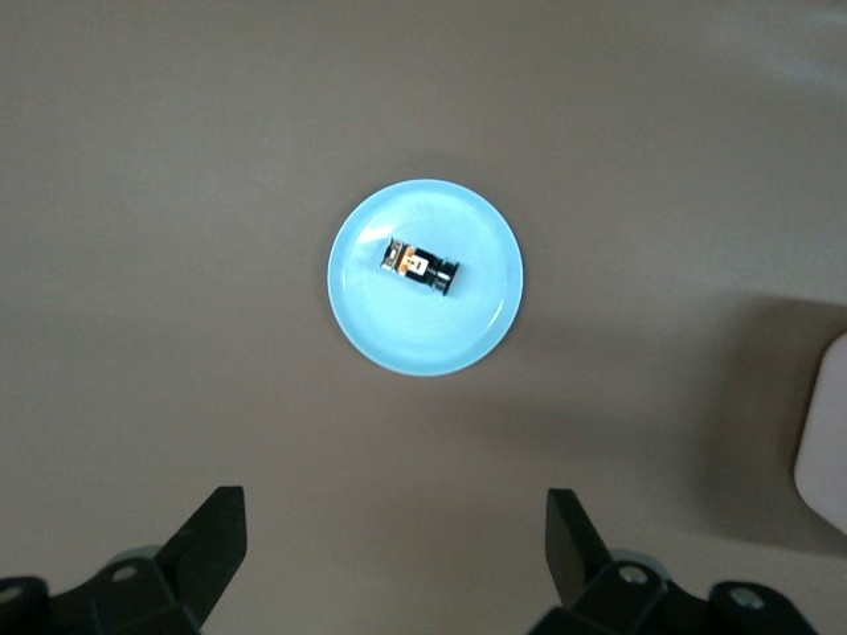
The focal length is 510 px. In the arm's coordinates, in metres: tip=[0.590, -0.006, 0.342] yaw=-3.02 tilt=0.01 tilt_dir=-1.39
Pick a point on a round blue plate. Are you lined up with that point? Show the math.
Round blue plate: at (426, 334)
Going straight down, the gripper lands at: (418, 360)
Gap right in the image ≈ 0.009 m
Gap up in the image ≈ 0.026 m
Image right, in the arm's axes = (cos(yaw), sin(yaw)) = (cos(-3.02), sin(-3.02)) = (-0.993, -0.121)
Image up, in the arm's axes = (-sin(yaw), cos(yaw)) = (0.121, -0.993)
Move = gap right × image right + gap up × image up = 0.009 × (-0.993, -0.121) + 0.026 × (0.121, -0.993) = (-0.006, -0.027) m
New position = tip + move = (0.590, -0.006) + (-0.006, -0.027) = (0.584, -0.033) m
Distance to move = √((-0.006)² + (-0.027)²) = 0.028 m
Lined up (within 0.02 m)? 0.028 ≥ 0.02, so no
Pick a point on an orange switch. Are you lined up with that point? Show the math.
Orange switch: at (421, 266)
Going straight down, the gripper lands at: (418, 360)
Gap right in the image ≈ 0.006 m
Gap up in the image ≈ 0.091 m
Image right, in the arm's axes = (cos(yaw), sin(yaw)) = (cos(-3.02), sin(-3.02)) = (-0.993, -0.121)
Image up, in the arm's axes = (-sin(yaw), cos(yaw)) = (0.121, -0.993)
Move = gap right × image right + gap up × image up = 0.006 × (-0.993, -0.121) + 0.091 × (0.121, -0.993) = (0.005, -0.091) m
New position = tip + move = (0.590, -0.006) + (0.005, -0.091) = (0.595, -0.097) m
Distance to move = √(0.005² + (-0.091)²) = 0.091 m
Lined up (within 0.02 m)? 0.091 ≥ 0.02, so no
